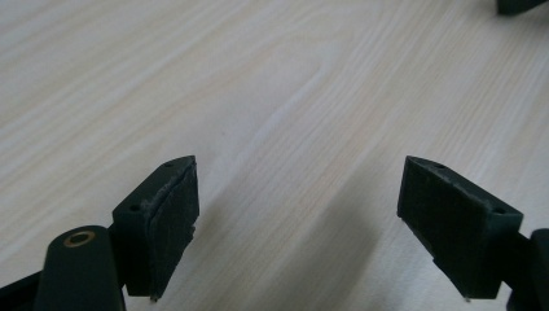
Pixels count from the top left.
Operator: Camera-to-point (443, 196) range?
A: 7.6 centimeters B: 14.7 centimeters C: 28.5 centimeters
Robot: A
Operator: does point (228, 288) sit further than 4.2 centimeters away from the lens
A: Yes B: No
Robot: A
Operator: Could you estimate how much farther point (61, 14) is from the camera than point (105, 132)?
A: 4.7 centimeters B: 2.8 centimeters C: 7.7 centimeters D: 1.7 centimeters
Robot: B
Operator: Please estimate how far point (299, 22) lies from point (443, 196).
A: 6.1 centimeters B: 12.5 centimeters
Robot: B
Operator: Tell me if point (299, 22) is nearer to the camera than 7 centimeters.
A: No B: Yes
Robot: A
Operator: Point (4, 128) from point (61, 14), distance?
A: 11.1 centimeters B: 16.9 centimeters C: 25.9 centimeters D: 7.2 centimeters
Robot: D
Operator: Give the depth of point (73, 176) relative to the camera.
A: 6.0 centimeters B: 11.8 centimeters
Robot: B
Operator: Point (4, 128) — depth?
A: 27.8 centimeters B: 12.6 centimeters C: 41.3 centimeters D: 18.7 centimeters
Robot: B
